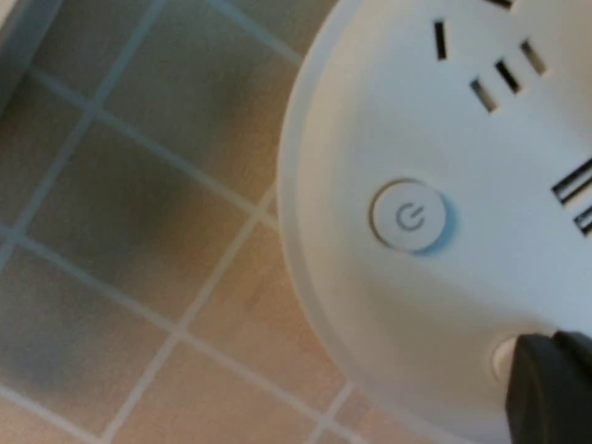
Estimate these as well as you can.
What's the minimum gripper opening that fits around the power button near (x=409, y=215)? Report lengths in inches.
0.6
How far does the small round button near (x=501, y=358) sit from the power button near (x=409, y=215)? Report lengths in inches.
1.5
